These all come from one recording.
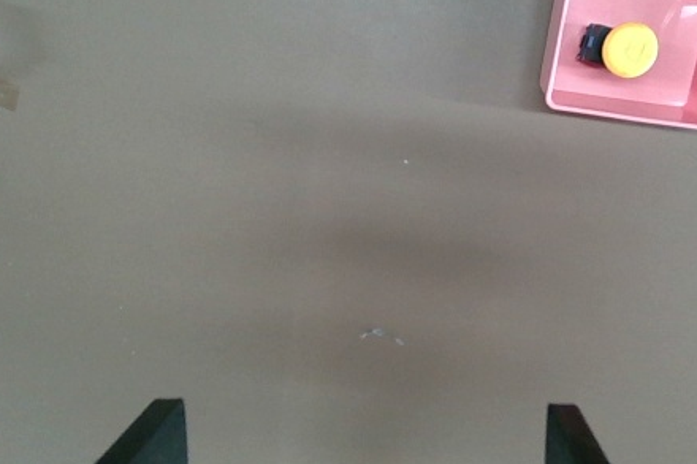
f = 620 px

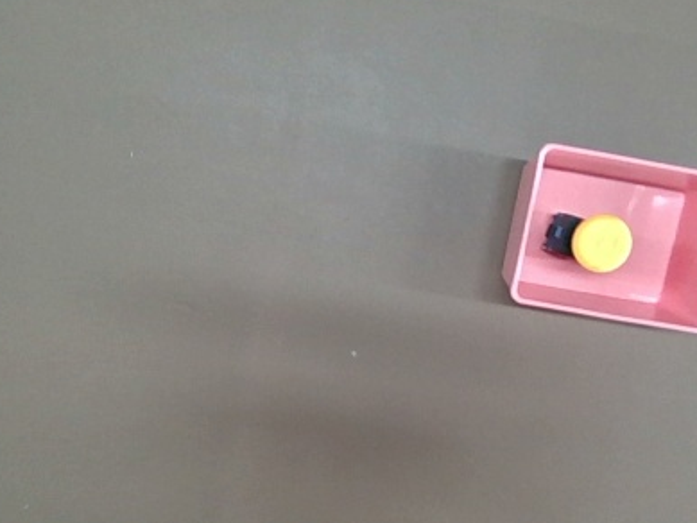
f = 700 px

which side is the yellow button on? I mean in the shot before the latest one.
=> right
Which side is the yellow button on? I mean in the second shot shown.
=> right
